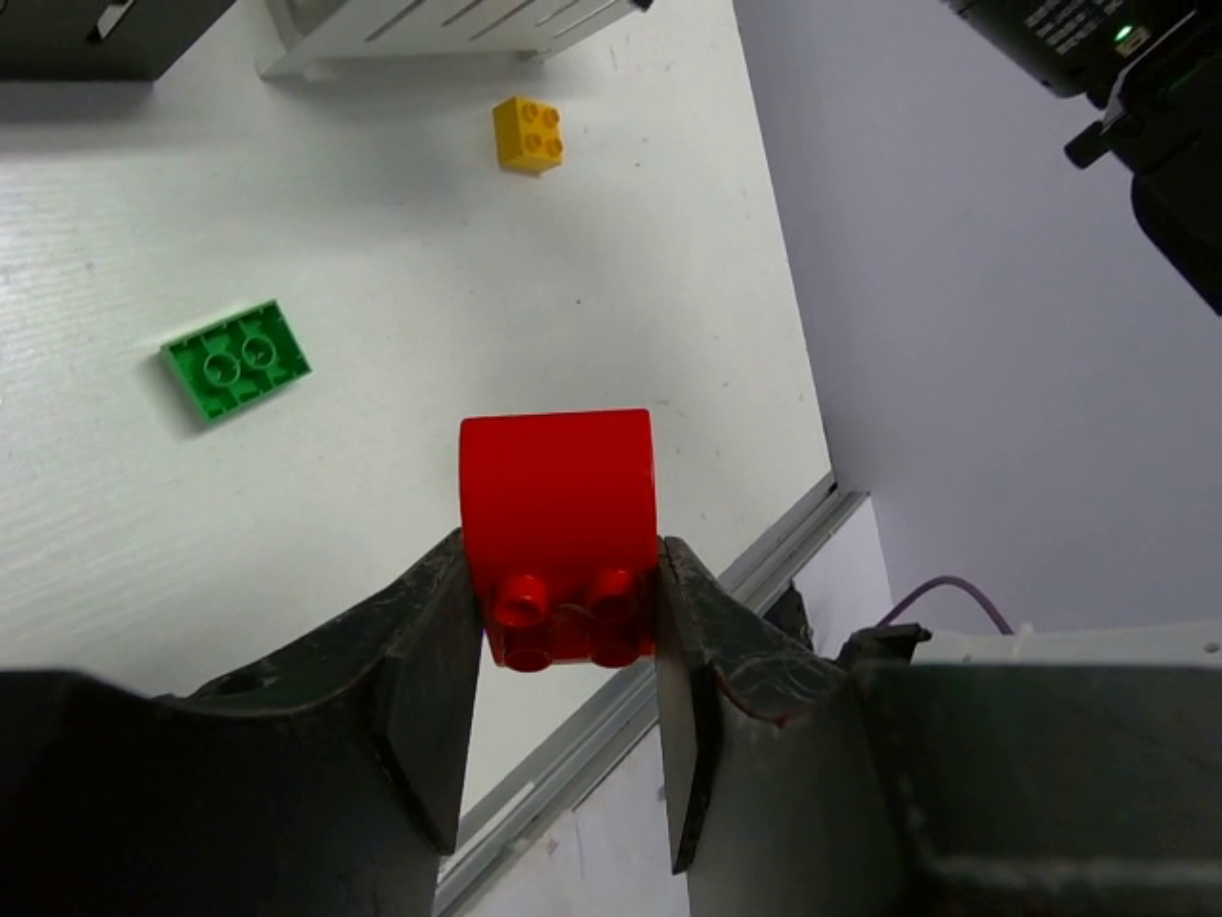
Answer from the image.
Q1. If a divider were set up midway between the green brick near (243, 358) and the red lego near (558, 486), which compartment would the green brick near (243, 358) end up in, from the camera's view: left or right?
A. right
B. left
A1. B.

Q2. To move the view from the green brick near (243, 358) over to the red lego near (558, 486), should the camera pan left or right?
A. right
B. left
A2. A.

